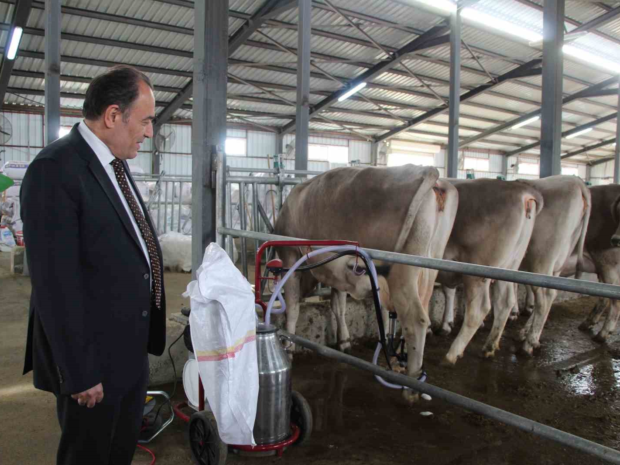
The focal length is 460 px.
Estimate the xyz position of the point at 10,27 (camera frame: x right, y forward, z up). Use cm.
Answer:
(-788, 1206, 540)

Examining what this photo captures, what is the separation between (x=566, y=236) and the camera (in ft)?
15.8

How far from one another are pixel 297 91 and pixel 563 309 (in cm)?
643

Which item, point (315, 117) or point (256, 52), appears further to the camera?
point (315, 117)

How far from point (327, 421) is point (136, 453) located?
1223 millimetres

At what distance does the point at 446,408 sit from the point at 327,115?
65.7 feet

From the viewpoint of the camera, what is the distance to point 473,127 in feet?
83.5

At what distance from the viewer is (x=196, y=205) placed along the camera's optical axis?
3798mm

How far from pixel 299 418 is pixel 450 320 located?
3.29 metres

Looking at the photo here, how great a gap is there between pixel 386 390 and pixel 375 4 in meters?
12.3

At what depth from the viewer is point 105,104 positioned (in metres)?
1.56

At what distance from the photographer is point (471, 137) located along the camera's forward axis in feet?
85.3

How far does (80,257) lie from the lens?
149 centimetres

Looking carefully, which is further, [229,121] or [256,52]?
[229,121]

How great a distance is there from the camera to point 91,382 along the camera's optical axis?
145cm

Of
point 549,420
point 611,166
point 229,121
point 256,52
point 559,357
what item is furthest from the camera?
point 611,166

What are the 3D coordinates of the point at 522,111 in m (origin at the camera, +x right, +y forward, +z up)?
(11.03, 23.77, 6.31)

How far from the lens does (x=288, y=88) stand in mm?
17718

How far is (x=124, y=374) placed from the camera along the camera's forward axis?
161cm

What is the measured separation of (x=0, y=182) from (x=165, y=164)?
48.8 feet

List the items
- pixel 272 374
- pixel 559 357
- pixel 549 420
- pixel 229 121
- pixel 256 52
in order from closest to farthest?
pixel 272 374
pixel 549 420
pixel 559 357
pixel 256 52
pixel 229 121

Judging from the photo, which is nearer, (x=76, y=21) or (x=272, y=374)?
(x=272, y=374)

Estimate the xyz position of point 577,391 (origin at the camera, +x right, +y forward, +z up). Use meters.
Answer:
(2.21, 3.79, -1.31)
